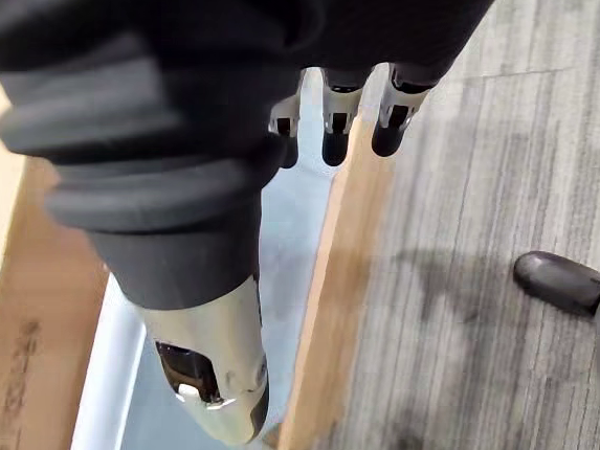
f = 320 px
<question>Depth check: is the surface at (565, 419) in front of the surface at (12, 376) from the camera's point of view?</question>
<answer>No</answer>
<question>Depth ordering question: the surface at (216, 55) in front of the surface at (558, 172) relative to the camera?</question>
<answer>Yes</answer>
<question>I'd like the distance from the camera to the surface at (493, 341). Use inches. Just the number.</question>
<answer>20.7</answer>
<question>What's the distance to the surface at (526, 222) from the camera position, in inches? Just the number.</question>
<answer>21.2</answer>
